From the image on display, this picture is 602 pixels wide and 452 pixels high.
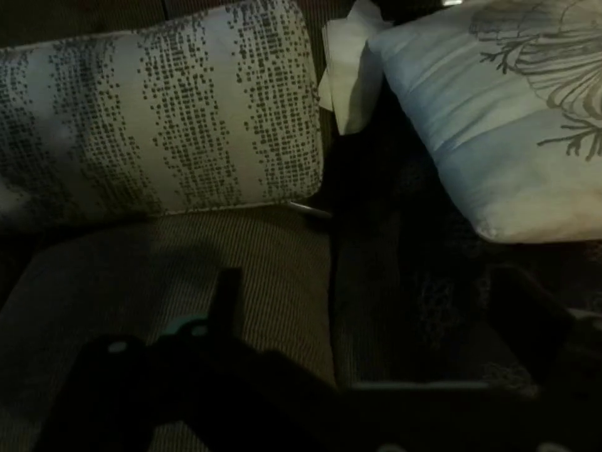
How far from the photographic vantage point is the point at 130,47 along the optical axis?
23.14 inches

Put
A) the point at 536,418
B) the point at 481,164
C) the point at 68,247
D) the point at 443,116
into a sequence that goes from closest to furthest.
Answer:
the point at 536,418 → the point at 481,164 → the point at 443,116 → the point at 68,247

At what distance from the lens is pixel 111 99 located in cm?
58.3

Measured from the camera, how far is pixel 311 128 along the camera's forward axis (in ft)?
2.027

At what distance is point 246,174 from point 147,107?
6.08 inches

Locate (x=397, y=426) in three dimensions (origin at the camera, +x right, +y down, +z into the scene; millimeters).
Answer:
(16, 34, 78)

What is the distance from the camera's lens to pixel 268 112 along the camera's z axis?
597 millimetres

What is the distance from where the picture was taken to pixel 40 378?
522 millimetres

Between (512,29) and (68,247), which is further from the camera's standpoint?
(68,247)

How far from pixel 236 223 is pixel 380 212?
0.688 ft

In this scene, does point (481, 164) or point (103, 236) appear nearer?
point (481, 164)

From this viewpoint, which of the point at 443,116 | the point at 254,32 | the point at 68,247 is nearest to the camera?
the point at 443,116

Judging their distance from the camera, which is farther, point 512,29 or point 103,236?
point 103,236

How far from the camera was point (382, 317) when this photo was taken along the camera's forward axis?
61.2 centimetres

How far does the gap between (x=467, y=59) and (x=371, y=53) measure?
0.697 ft

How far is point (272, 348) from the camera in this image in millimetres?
542

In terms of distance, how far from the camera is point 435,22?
609 millimetres

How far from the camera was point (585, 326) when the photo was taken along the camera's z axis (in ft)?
0.394

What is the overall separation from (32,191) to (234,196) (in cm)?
28.9

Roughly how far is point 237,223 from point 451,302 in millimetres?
329

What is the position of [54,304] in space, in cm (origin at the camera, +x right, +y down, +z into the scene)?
(-33.1, 10.6, 60.5)

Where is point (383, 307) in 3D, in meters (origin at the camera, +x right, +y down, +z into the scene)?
(0.110, 0.110, 0.619)

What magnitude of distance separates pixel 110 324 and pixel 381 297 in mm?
354
